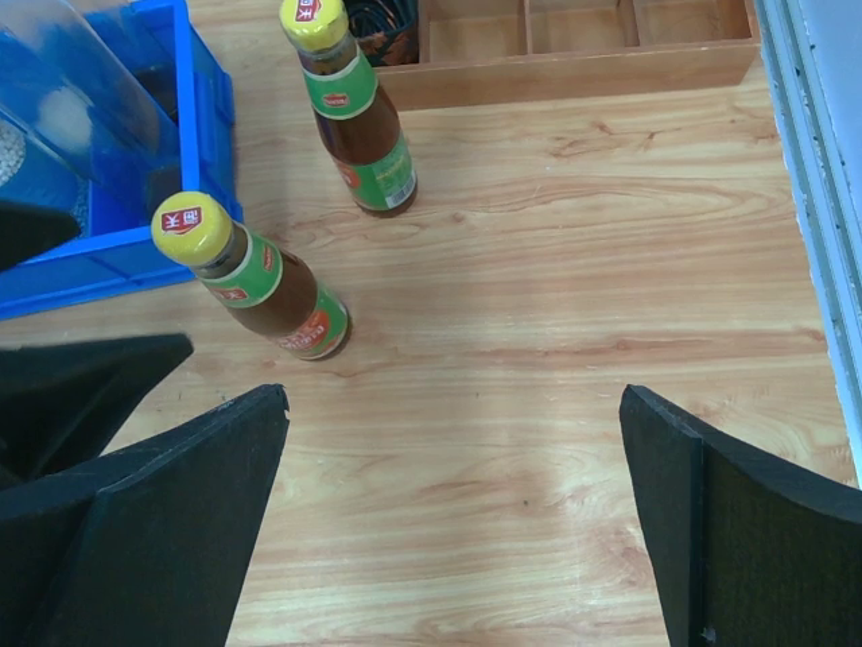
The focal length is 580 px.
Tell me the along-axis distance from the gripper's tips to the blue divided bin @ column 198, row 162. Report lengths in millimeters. roughly 254 millimeters
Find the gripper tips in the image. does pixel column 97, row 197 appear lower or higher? higher
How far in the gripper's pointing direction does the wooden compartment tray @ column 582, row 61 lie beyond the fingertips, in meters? roughly 0.35 meters
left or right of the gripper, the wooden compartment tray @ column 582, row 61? right
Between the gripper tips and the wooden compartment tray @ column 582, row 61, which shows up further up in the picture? the wooden compartment tray @ column 582, row 61
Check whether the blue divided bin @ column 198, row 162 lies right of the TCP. no
